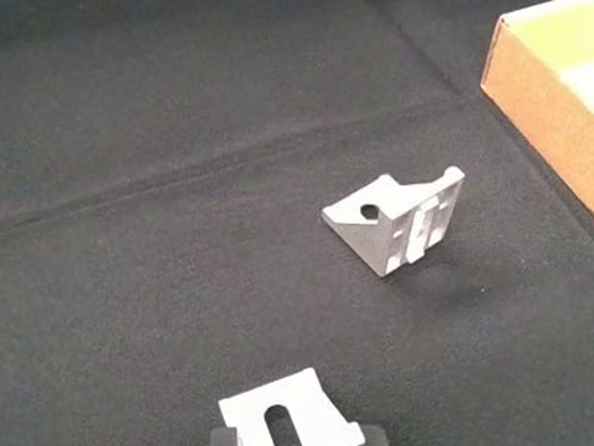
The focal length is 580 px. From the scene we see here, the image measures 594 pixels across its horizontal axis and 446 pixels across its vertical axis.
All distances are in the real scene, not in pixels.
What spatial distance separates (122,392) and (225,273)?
0.204 feet

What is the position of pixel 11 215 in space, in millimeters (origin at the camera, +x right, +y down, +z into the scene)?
(-131, -3, 257)

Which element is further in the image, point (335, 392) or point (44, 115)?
point (44, 115)

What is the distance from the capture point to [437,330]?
0.728 ft

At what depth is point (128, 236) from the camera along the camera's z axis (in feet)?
0.82

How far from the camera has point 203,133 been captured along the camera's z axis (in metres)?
0.29

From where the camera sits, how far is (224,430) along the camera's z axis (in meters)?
0.15

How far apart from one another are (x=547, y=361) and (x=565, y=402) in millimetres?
16

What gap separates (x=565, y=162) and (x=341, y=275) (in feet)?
0.37

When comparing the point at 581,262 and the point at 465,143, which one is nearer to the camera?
the point at 581,262

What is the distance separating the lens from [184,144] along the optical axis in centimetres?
28.2

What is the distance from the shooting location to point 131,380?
0.685 feet

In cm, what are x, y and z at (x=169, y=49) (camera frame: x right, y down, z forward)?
(-7.2, -9.8, 32.8)

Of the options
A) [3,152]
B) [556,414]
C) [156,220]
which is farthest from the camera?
[3,152]

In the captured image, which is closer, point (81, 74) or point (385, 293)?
point (385, 293)

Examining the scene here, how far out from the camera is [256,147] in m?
0.28

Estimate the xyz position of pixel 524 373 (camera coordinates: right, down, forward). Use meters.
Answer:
(0.081, 0.054, 0.212)

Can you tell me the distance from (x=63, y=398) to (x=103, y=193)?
98 millimetres

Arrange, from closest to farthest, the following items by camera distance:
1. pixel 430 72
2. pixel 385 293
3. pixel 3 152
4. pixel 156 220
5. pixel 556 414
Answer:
pixel 556 414
pixel 385 293
pixel 156 220
pixel 3 152
pixel 430 72

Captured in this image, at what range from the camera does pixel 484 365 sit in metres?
0.21

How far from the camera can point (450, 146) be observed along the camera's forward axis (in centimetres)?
28.1

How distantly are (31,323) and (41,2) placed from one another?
23.1 centimetres
